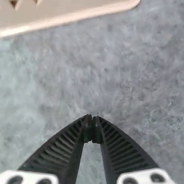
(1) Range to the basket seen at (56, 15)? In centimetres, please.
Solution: 15.0 centimetres
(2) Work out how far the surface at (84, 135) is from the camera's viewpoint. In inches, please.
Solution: 4.5 inches
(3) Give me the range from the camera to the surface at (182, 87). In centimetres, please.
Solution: 13.7 centimetres
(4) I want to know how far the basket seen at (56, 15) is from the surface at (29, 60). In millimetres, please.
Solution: 45 millimetres
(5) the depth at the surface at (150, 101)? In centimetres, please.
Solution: 13.7 centimetres
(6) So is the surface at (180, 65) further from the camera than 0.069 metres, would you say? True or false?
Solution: true
